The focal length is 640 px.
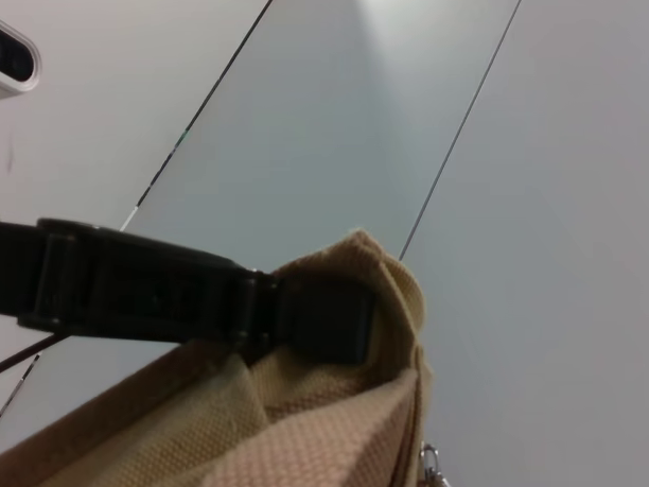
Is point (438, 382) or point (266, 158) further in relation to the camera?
point (266, 158)

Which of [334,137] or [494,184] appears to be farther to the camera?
[334,137]

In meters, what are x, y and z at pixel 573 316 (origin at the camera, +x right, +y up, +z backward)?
(0.197, -0.058, -0.512)

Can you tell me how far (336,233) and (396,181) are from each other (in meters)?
0.08

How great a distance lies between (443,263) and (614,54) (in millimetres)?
270

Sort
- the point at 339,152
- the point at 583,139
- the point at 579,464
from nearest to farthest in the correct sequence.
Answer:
the point at 579,464, the point at 583,139, the point at 339,152

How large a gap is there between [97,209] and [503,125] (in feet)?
1.66

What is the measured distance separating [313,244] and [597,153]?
11.31 inches

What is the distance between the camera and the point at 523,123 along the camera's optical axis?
639 millimetres

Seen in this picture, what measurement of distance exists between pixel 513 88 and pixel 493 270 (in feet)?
0.71

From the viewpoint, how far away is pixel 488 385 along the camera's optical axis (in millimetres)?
513

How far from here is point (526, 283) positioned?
54.4cm

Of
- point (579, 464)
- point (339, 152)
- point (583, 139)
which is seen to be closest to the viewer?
point (579, 464)

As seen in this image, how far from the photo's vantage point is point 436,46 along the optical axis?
0.76 meters

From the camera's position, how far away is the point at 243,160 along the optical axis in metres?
0.81

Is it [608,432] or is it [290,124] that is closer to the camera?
[608,432]

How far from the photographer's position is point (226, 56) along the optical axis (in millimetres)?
943

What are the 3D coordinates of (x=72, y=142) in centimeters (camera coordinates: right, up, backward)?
(-30.6, 12.2, -78.8)

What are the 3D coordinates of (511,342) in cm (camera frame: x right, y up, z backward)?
(15.2, -8.0, -52.4)

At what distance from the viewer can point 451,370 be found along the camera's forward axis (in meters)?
0.53

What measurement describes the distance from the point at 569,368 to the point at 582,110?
10.23 inches

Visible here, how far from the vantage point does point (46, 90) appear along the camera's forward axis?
0.75m

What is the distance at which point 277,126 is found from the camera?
32.19 inches
